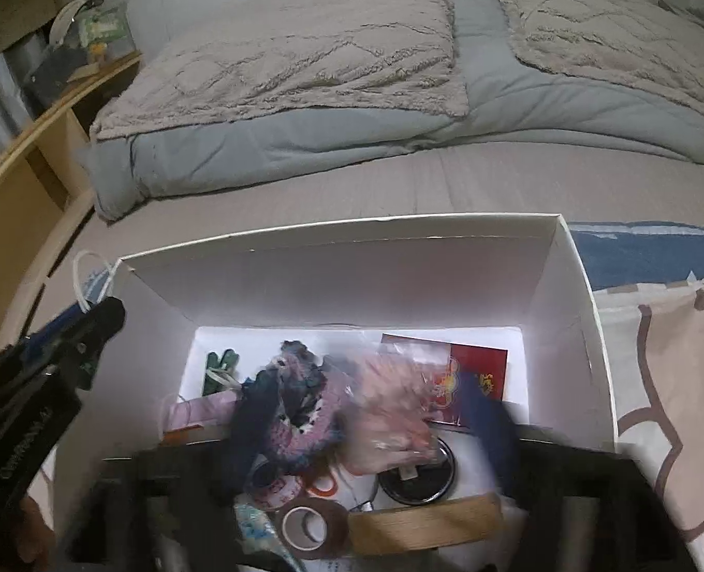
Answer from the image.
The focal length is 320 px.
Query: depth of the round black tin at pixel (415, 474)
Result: ~167 mm
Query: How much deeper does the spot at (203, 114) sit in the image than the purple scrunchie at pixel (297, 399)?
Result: ~241 mm
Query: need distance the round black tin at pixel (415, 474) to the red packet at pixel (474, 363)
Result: ~80 mm
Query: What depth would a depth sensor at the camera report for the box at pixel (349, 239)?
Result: ~167 mm
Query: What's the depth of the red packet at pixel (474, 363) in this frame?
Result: ~189 mm
